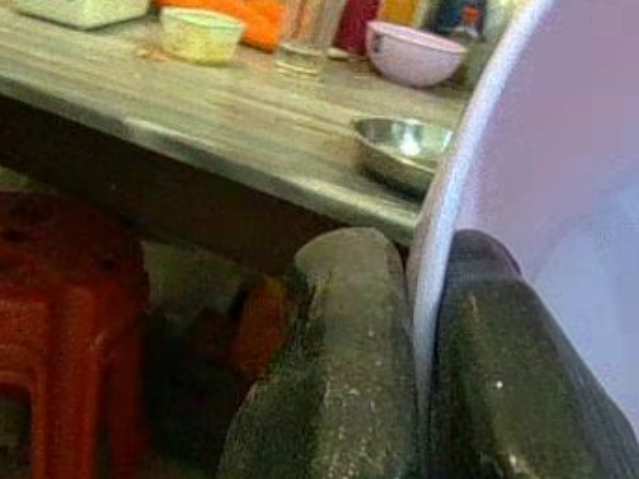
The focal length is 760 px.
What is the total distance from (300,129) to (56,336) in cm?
38.3

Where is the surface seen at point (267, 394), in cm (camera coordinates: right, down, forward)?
(-0.4, 1.3, 6.6)

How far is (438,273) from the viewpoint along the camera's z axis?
76mm

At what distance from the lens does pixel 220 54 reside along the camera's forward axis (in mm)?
856

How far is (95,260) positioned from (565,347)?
0.90 m

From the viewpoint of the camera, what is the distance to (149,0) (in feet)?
3.40

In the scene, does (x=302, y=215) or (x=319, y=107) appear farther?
(x=319, y=107)

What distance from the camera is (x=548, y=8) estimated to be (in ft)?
0.24

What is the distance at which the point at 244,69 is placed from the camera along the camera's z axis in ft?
2.89

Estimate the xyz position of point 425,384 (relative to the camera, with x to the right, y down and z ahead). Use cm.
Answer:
(1.0, 1.4, 7.3)

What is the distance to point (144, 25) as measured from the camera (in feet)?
3.17

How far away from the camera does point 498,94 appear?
0.08 metres

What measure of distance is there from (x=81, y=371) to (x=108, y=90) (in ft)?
1.20

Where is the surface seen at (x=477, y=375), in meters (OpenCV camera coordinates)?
(0.014, 0.012, 0.065)

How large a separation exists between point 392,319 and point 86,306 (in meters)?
0.84

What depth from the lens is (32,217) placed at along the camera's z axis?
0.98m

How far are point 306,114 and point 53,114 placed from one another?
0.25 meters

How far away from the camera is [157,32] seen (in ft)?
3.10

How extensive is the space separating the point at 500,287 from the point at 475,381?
0.48 inches
